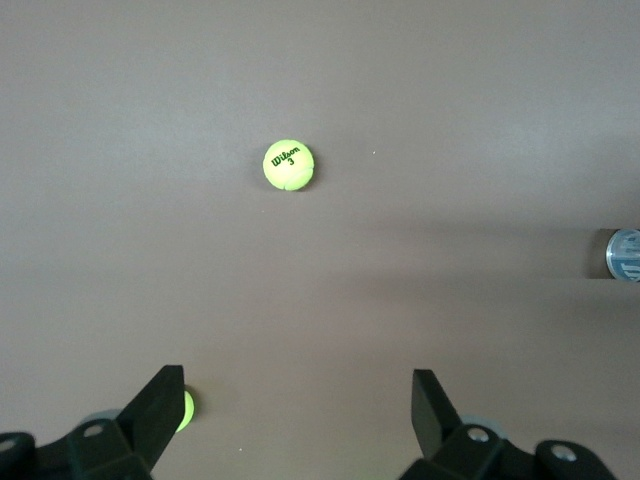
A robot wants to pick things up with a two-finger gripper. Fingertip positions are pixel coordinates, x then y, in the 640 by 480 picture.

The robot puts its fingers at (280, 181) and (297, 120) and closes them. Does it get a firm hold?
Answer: No

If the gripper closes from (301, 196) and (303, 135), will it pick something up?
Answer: Yes

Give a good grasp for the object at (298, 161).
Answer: [[282, 196], [297, 134]]

